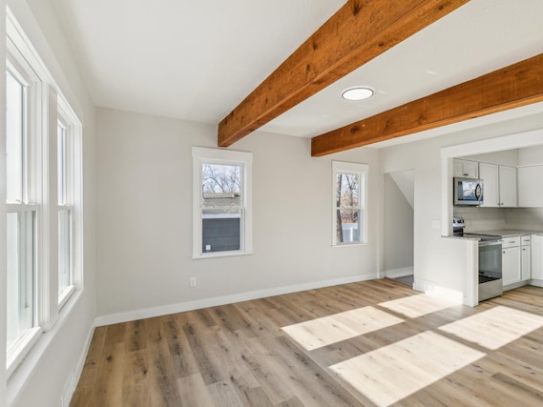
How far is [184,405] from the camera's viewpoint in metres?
2.06

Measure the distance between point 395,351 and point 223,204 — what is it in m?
2.72

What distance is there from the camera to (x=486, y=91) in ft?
7.82

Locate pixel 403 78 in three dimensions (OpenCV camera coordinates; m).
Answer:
(1.13, -1.07, 2.43)

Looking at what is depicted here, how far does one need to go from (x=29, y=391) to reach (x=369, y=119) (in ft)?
12.2

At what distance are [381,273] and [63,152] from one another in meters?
5.15

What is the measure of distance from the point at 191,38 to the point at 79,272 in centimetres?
211

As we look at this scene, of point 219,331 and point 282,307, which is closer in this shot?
point 219,331

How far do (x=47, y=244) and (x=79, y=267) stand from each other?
1.02m

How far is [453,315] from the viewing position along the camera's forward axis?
3.55 m

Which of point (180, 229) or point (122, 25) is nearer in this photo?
point (122, 25)

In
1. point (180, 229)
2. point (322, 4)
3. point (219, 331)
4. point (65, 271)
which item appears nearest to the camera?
point (322, 4)

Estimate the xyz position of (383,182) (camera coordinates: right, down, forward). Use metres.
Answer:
(2.13, -0.40, 5.43)

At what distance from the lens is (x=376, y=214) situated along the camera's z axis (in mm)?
5400

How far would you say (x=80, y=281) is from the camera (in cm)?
255

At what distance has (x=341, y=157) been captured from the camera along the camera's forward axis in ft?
16.5

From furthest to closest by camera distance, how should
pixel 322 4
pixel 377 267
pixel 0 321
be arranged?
pixel 377 267, pixel 322 4, pixel 0 321

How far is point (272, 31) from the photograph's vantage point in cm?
186

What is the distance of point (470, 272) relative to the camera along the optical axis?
3.87m

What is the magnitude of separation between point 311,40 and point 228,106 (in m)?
1.57

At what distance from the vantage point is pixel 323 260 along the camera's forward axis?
192 inches

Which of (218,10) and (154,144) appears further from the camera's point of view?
(154,144)

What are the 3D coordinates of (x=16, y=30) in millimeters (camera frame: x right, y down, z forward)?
(-1080, -734, 1280)
